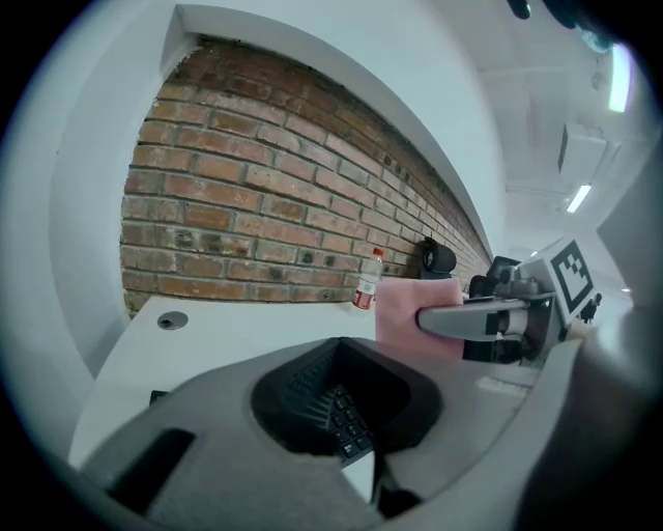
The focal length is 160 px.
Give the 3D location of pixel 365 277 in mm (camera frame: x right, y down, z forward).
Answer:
(88, 45, 472)

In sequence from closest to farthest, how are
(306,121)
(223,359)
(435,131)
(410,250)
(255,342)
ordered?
(223,359), (255,342), (306,121), (435,131), (410,250)

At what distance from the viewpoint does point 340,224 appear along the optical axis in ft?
1.602

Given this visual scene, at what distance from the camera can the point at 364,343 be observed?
0.100 meters

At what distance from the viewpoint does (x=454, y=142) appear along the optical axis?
19.31 inches

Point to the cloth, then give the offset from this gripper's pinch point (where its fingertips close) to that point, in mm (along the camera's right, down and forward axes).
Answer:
[408, 316], offset (68, 3, 41)

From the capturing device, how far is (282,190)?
0.371 meters

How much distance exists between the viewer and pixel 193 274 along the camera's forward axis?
0.305m

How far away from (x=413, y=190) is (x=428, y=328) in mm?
694

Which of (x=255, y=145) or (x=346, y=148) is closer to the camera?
(x=255, y=145)

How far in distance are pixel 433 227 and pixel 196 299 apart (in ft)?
3.576

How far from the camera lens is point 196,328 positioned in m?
0.240

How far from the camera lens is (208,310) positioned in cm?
30.3

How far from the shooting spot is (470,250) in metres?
1.423

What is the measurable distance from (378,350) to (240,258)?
0.388 meters

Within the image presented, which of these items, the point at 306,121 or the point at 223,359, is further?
the point at 306,121

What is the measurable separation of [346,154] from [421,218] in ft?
1.654

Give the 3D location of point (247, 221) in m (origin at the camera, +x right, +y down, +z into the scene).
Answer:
(-0.219, -0.101, 0.347)
